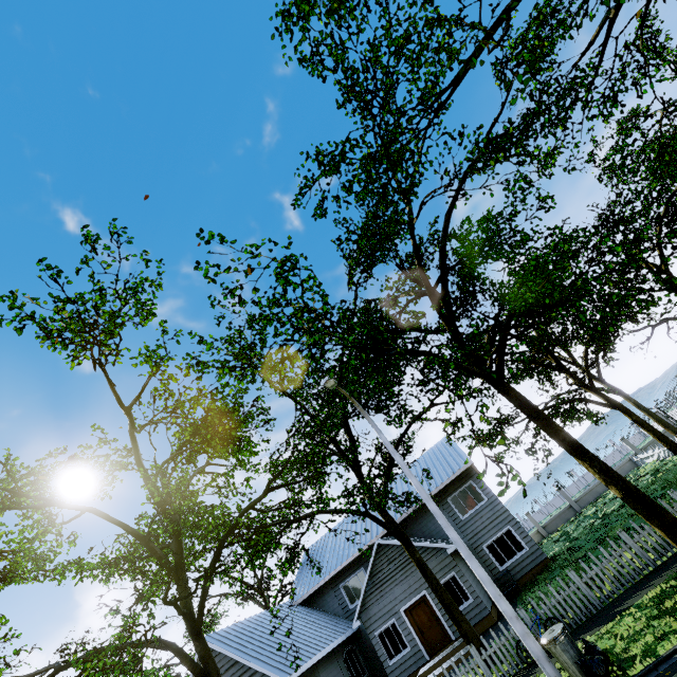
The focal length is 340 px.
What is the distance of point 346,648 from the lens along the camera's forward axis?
752 inches

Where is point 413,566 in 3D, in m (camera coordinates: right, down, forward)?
(4.03, 12.31, 18.28)

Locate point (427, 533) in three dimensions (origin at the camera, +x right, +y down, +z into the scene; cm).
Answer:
(559, 1222, 2119)

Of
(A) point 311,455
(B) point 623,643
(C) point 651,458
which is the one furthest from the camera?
(C) point 651,458

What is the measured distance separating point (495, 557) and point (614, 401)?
11028mm

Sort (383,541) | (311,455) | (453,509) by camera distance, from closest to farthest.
(311,455), (383,541), (453,509)

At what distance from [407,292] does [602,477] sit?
837 centimetres

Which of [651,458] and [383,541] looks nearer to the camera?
[383,541]

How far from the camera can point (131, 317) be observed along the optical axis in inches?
399

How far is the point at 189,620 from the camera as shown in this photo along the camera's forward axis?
40.0 feet

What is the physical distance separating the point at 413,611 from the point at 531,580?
674 cm

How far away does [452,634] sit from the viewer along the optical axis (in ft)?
53.9

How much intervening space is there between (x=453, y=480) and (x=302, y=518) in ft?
38.7

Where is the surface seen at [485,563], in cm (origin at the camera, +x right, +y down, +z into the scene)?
(841, 1291, 1944)

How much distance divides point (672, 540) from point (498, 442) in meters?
7.17

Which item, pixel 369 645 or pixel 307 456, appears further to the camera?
pixel 369 645

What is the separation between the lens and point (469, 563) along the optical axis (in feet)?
28.7

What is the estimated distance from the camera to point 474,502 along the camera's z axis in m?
20.9

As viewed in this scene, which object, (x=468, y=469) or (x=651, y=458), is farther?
(x=651, y=458)

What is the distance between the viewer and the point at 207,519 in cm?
1190

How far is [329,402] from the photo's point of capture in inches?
524

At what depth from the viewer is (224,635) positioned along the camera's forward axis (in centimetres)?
1662

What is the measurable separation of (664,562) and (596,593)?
220cm
